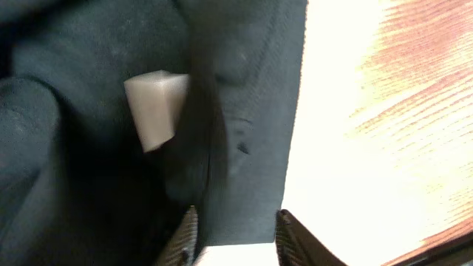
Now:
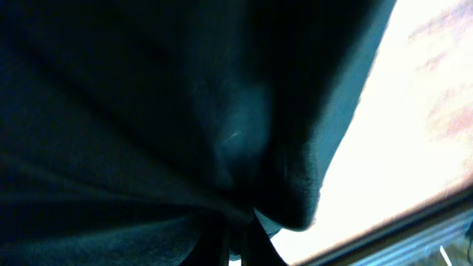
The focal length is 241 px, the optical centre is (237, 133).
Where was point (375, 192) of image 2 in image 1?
[335, 249]
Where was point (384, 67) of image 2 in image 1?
[315, 163]
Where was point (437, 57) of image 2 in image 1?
[351, 156]
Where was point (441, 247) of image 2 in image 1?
out of view
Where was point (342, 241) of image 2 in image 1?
out of view
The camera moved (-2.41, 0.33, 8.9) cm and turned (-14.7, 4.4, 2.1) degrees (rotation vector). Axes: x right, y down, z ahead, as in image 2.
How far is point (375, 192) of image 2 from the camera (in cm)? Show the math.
In image 1: (335, 249)
Lens distortion: small
With the camera's turn undone = (335, 249) rotated by (14.7, -4.4, -2.1) degrees = (310, 175)
Parallax in x = 310 - 375 = -65 px
Pixels from centre = 310 - 237 = 73 px
Depth = (focal length · move right - pixels from centre · move ahead) / parallax = (241 · (-2.41) - 73 · 8.9) / (-65) = (-580.81 - 649.7) / (-65) = -1230.51 / (-65) = 18.9 cm
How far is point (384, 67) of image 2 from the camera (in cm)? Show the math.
In image 1: (315, 163)
Lens distortion: small
With the camera's turn undone = (315, 163) rotated by (14.7, -4.4, -2.1) degrees = (295, 98)
Parallax in x = 295 - 384 = -89 px
Pixels from centre = 295 - 237 = 58 px
Depth = (focal length · move right - pixels from centre · move ahead) / parallax = (241 · (-2.41) - 58 · 8.9) / (-89) = (-580.81 - 516.2) / (-89) = -1097.01 / (-89) = 12.3 cm
